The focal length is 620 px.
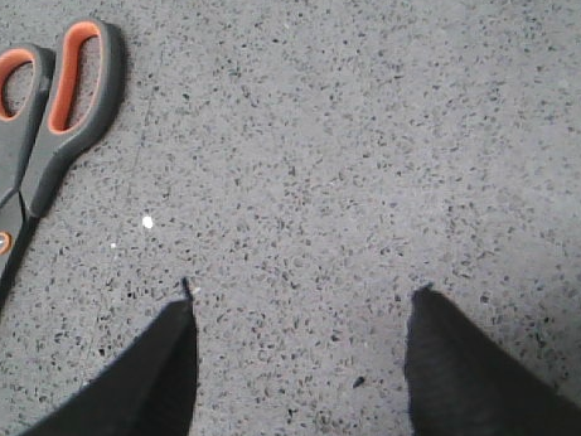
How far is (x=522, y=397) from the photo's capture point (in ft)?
0.259

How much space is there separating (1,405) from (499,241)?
0.210 meters

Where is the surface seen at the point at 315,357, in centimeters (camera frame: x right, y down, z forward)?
(0.9, 5.1, 23.2)

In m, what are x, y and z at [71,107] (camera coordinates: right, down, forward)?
(-0.109, -0.055, 0.310)

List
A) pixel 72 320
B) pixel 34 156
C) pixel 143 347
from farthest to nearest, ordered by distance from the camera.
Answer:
pixel 34 156
pixel 72 320
pixel 143 347

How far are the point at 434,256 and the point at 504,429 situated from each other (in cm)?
16.2

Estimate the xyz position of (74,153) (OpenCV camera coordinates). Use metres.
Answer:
(-0.102, -0.031, 0.295)

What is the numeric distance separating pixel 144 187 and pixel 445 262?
13.8 cm

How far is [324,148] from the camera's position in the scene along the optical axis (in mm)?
261

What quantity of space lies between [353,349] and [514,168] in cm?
9.2

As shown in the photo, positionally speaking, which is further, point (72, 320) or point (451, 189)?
point (72, 320)

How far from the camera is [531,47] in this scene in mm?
249

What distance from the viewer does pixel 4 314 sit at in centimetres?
28.0

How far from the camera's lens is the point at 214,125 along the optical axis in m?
0.282

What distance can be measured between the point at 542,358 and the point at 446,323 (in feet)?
0.420

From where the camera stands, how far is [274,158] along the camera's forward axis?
0.874ft

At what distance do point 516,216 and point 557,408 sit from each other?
0.528ft

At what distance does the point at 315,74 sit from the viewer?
0.275 meters

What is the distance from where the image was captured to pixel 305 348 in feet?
0.770

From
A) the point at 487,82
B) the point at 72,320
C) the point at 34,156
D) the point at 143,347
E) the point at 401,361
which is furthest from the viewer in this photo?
the point at 34,156

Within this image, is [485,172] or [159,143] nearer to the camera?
[485,172]

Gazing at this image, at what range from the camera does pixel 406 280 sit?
0.232 meters
